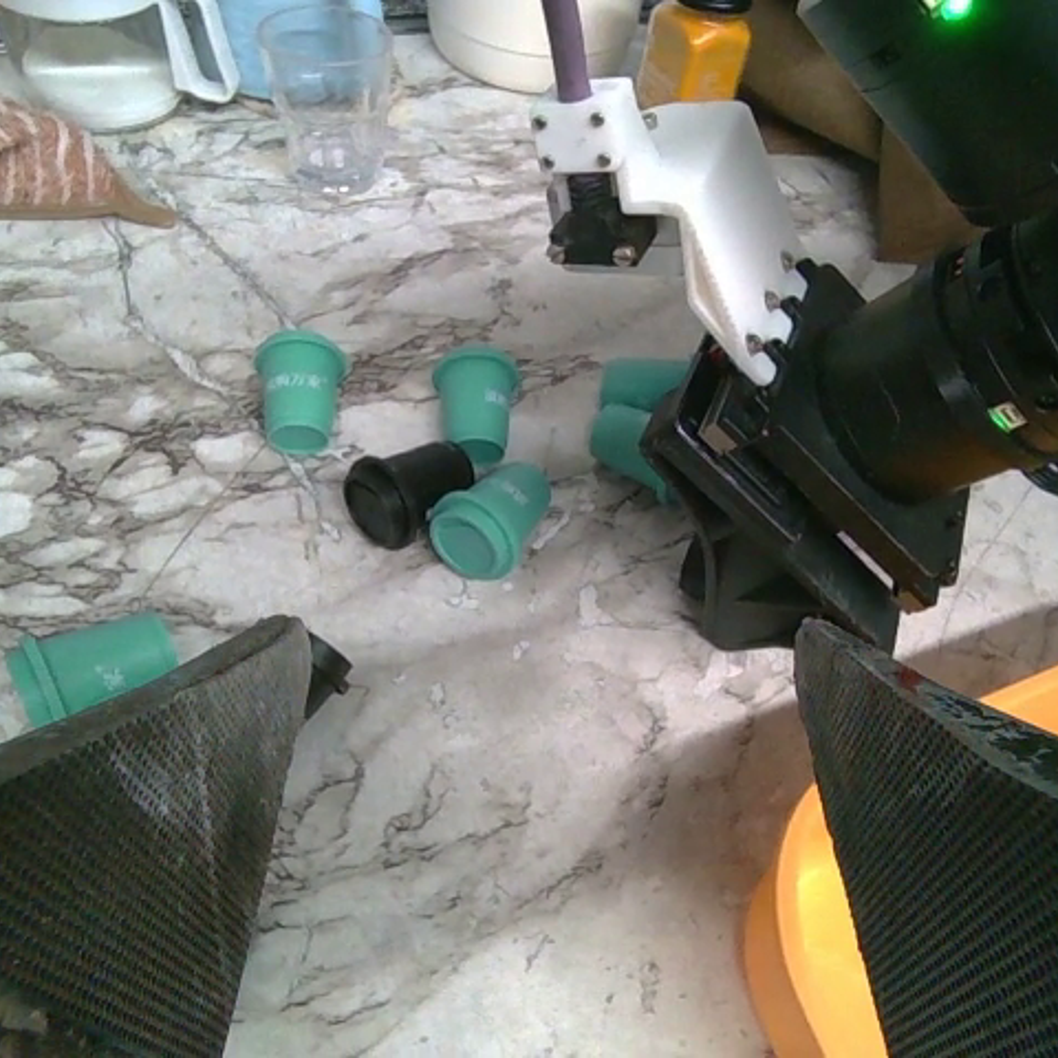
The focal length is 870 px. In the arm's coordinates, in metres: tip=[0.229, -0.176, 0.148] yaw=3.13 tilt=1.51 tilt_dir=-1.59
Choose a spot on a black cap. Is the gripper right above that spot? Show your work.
Black cap: at (389, 494)
Where the gripper would land: (468, 867)
Error right in the image ≈ -0.037 m
Error up in the image ≈ 0.118 m
Image right, in the arm's axes = (cos(yaw), sin(yaw)) = (cos(3.13), sin(3.13)) = (-1.000, 0.012)
Image up, in the arm's axes = (-sin(yaw), cos(yaw)) = (-0.012, -1.000)
Move = error right * image right + error up * image up = -0.037 * (-1.000, 0.012) + 0.118 * (-0.012, -1.000) = (0.036, -0.118) m
Target = tip + move = (0.229, -0.176) + (0.036, -0.118) = (0.265, -0.294) m
Distance to move = sqrt(0.036^2 + (-0.118)^2) = 0.123 m
Lined up (within 0.02 m)? 0.123 >= 0.02, so no
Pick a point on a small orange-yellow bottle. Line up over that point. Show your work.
Small orange-yellow bottle: at (697, 54)
Where the gripper would land: (468, 867)
Error right in the image ≈ 0.088 m
Error up in the image ≈ 0.381 m
Image right, in the arm's axes = (cos(yaw), sin(yaw)) = (cos(3.13), sin(3.13)) = (-1.000, 0.012)
Image up, in the arm's axes = (-sin(yaw), cos(yaw)) = (-0.012, -1.000)
Move = error right * image right + error up * image up = 0.088 * (-1.000, 0.012) + 0.381 * (-0.012, -1.000) = (-0.093, -0.380) m
Target = tip + move = (0.229, -0.176) + (-0.093, -0.380) = (0.136, -0.556) m
Distance to move = sqrt((-0.093)^2 + (-0.380)^2) = 0.391 m
Lined up before the move (within 0.02 m)? 0.391 >= 0.02, so no
